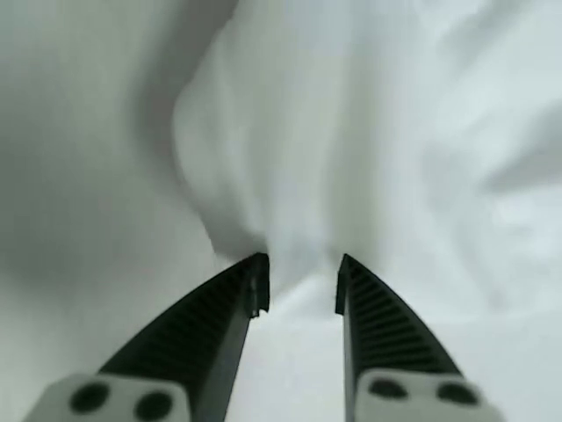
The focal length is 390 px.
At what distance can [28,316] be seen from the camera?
0.471 ft

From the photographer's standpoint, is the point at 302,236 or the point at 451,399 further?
the point at 302,236

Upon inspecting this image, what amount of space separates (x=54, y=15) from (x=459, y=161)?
0.415 ft

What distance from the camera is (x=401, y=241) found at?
141 mm

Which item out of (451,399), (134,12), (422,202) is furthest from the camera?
(422,202)

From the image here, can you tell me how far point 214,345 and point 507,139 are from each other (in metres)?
0.105

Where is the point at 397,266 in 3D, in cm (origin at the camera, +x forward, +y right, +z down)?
(14.5, 3.9, 2.0)

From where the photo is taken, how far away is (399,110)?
0.404 feet

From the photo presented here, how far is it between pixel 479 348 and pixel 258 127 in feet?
0.379

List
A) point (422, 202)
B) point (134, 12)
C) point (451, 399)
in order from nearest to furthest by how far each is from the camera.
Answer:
point (451, 399)
point (134, 12)
point (422, 202)

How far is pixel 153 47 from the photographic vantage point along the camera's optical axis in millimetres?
113

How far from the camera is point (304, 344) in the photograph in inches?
5.89

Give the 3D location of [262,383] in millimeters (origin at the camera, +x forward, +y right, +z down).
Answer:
(155, -11, 67)

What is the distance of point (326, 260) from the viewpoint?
0.142 meters

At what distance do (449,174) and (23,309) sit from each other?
0.156 m

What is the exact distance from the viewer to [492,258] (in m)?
0.138

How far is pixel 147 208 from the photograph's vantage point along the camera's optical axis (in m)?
0.130

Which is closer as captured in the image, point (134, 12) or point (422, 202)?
point (134, 12)

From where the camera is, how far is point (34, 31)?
111 millimetres

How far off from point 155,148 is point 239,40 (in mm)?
41

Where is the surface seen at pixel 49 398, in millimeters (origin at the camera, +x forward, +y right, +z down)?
(71, -44, 34)

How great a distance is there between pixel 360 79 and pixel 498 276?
0.276 feet
